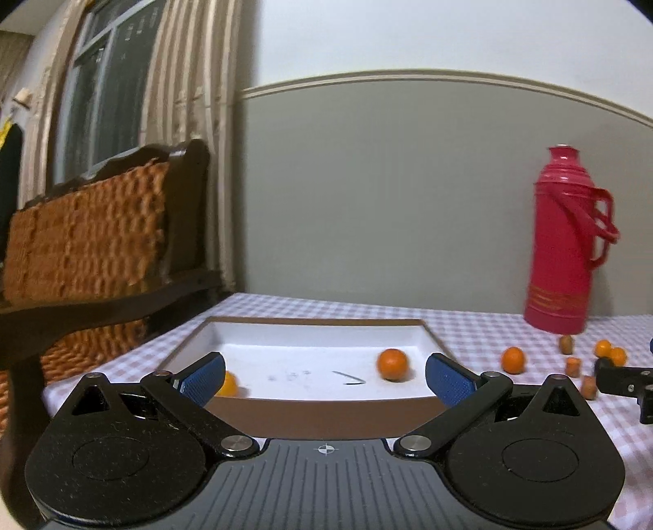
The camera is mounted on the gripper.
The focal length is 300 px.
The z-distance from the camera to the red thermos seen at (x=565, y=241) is 43.4 cm.
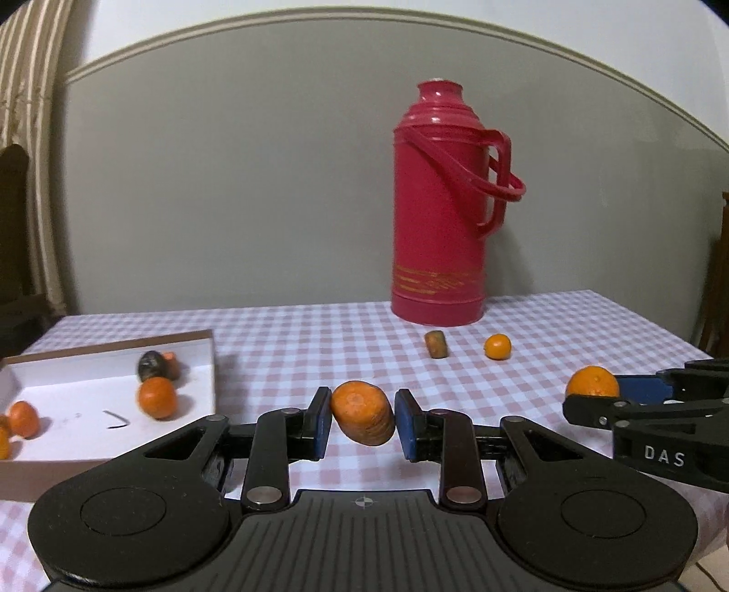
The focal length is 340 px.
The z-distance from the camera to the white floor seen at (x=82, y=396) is 28.4 cm.
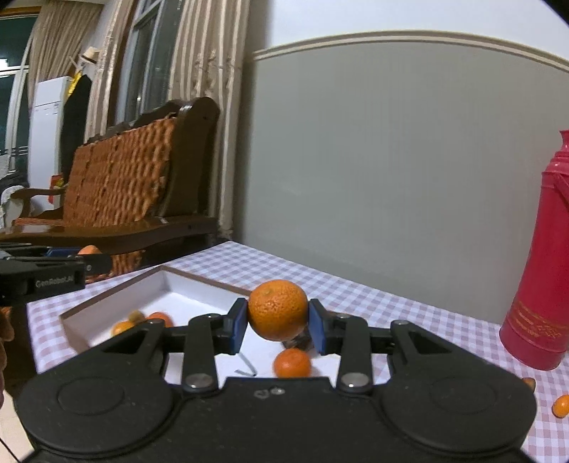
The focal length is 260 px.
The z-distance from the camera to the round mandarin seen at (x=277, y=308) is 12.7 cm.
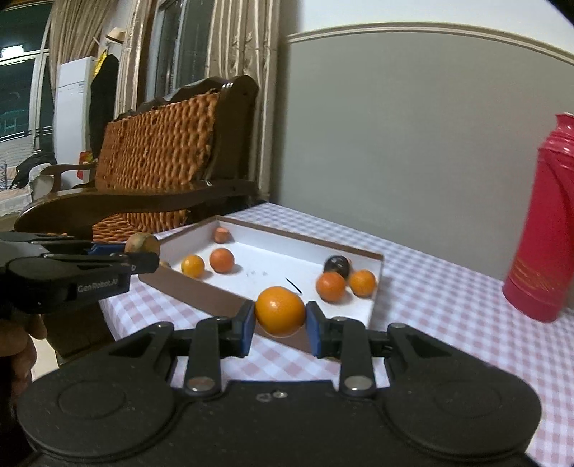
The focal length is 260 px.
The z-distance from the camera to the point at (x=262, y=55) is 69.4 cm.
